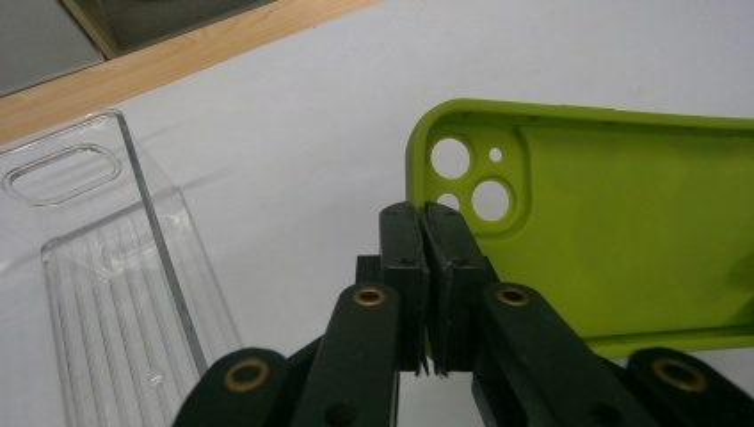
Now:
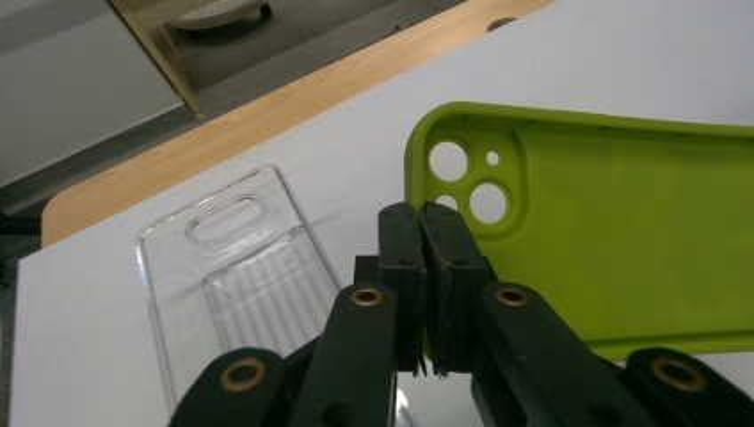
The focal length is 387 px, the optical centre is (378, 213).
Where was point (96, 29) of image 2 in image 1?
out of view
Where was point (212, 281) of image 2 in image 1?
[53, 250]
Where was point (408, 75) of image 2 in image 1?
[316, 30]
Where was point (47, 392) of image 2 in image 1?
out of view
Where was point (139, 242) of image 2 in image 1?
out of view
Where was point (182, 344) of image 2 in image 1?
[6, 323]
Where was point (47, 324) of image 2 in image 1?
out of view
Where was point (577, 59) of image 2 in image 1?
[494, 26]
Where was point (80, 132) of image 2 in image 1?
out of view
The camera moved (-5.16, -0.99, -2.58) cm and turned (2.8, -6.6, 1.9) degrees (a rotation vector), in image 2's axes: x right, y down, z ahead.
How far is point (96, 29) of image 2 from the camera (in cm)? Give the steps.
In image 1: out of view, so can't triangulate
Depth ~ 109.4 cm
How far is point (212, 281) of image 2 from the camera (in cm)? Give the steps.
In image 1: (53, 250)
Lens distortion: small
With the camera's turn undone = (53, 250) rotated by (-2.8, 6.6, -1.9) degrees = (122, 275)
Shift in x = 122 - 212 = -90 px
Pixels from centre = 122 - 378 = -256 px
Depth = (focal length * move right - pixels from centre * move ahead) / shift = (387 * (-5.16) - (-256) * (-2.58)) / (-90) = (-1996.92 - 660.48) / (-90) = -2657.4 / (-90) = 29.5 cm
